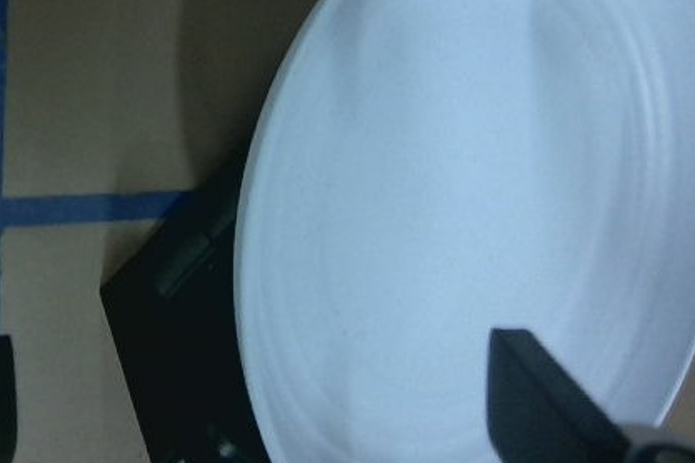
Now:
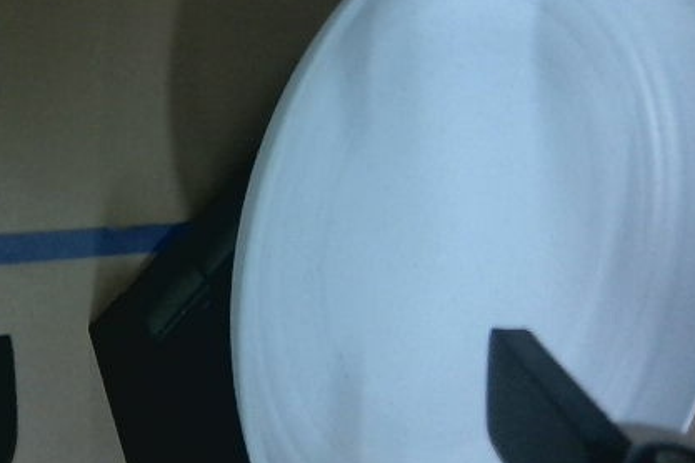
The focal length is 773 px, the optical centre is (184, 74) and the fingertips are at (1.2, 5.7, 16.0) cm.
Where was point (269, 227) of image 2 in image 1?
[270, 191]
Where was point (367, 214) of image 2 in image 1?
[365, 180]
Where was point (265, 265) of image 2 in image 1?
[266, 221]
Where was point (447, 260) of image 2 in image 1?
[443, 228]
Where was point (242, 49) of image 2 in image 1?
[247, 22]
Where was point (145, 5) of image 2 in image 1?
out of view
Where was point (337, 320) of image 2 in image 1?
[336, 282]
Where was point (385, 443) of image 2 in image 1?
[381, 400]
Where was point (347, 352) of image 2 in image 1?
[345, 309]
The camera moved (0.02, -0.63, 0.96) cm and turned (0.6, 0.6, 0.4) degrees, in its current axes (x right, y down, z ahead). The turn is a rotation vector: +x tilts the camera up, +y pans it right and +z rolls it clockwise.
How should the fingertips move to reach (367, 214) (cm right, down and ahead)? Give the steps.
In image 1: (365, 180)
Lens distortion: small
Without the rotation = (365, 180) rotated by (-0.6, -0.6, -0.4) degrees = (358, 187)
Disparity in y = 187 - 214 = -27 px
Pixels from centre = 187 - 74 = 113 px
Depth = (focal length · move down - pixels from centre · move ahead) / disparity = (773 · (-0.63) - 113 · 0.96) / (-27) = (-486.99 - 108.48) / (-27) = -595.47 / (-27) = 22.1 cm
Right of the camera = (x - centre x) · depth / focal length = (367 - 184) · 22.1 / 773 = 5.2 cm
Down from the camera = (y - centre y) · depth / focal length = (214 - 74) · 22.1 / 773 = 4.0 cm
Offset = (right, down, depth) - fingertips = (5.2, 4.0, 22.1) - (1.2, 5.7, 16.0) = (4.0, -1.7, 6.1) cm
Is that point where the fingertips would close? no
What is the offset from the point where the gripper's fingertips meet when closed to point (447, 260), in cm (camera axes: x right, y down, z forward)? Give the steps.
In image 1: (443, 228)
Lens distortion: small
Without the rotation = (443, 228) rotated by (-0.6, -0.6, -0.4) degrees = (436, 234)
Disparity in y = 234 - 260 = -26 px
Pixels from centre = 234 - 74 = 160 px
Depth = (focal length · move down - pixels from centre · move ahead) / disparity = (773 · (-0.63) - 160 · 0.96) / (-26) = (-486.99 - 153.6) / (-26) = -640.59 / (-26) = 24.6 cm
Right of the camera = (x - centre x) · depth / focal length = (447 - 184) · 24.6 / 773 = 8.4 cm
Down from the camera = (y - centre y) · depth / focal length = (260 - 74) · 24.6 / 773 = 5.9 cm
Offset = (right, down, depth) - fingertips = (8.4, 5.9, 24.6) - (1.2, 5.7, 16.0) = (7.2, 0.2, 8.6) cm
Is that point where the fingertips would close? no
